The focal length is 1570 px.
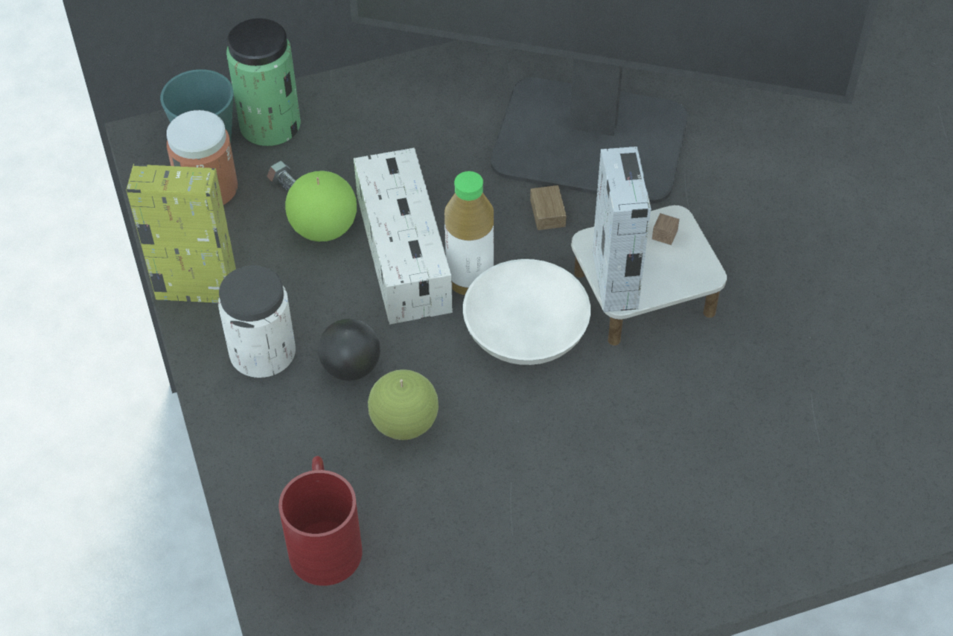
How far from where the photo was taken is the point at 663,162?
1.875m

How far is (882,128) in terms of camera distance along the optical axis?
1.922m

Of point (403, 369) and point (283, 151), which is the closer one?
point (403, 369)

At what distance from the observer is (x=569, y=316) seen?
173.2cm

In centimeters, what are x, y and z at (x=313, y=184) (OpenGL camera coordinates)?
(-18.5, 15.1, -176.9)

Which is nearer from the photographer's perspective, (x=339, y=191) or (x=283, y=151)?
(x=339, y=191)

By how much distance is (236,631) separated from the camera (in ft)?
7.963

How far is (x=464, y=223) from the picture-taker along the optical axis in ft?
5.491

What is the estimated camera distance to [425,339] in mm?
1730

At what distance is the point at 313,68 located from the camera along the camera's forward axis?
2231mm

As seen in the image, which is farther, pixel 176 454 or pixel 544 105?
pixel 176 454

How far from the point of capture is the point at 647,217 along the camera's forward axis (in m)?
1.556

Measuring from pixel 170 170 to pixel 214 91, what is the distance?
28.6 cm

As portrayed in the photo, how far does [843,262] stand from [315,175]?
612 mm

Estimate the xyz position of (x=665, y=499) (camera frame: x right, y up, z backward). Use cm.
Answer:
(19.4, -18.6, -160.4)

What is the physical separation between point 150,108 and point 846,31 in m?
0.993

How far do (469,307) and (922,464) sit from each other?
0.507m

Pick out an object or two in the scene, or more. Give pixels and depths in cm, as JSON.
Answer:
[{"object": "ball", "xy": [348, 349], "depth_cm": 164.7}, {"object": "box", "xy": [182, 230], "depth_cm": 166.4}]
